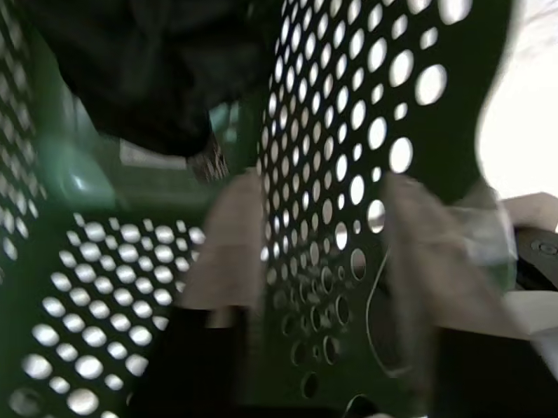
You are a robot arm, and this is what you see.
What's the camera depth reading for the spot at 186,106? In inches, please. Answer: About 16.6 inches
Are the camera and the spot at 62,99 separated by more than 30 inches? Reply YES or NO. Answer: NO
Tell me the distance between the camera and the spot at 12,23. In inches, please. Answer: About 14.2 inches
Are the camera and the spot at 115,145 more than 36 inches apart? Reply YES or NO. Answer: NO
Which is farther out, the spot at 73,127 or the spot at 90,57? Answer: The spot at 73,127
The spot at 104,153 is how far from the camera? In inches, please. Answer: About 19.0 inches
